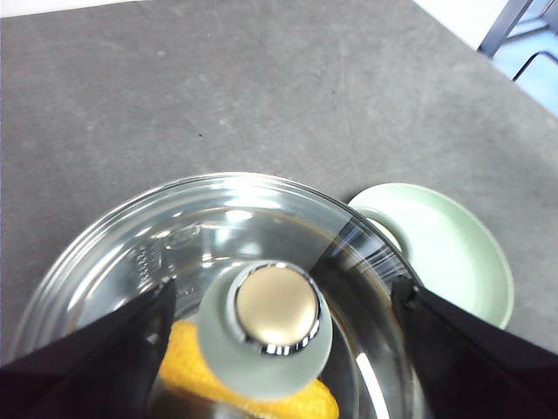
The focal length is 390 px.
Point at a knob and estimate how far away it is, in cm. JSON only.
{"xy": [274, 327], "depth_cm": 17.7}
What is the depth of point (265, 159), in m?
0.498
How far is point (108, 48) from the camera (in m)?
0.549
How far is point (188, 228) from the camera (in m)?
0.283
